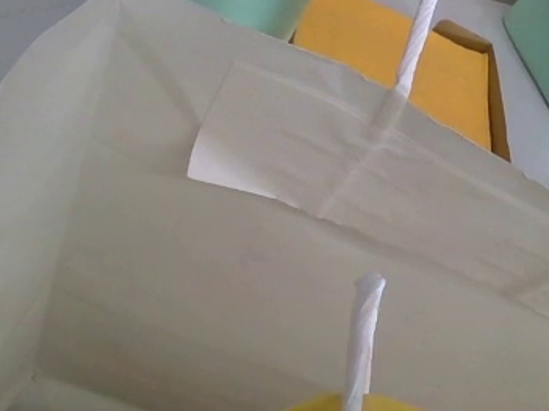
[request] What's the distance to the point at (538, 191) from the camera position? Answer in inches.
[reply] Approximately 6.2 inches
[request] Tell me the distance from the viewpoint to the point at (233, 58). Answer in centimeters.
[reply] Approximately 14.9 centimeters
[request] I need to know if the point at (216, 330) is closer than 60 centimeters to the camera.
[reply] Yes
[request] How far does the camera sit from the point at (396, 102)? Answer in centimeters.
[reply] Approximately 15.0 centimeters
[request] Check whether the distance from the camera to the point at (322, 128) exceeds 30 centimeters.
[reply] No
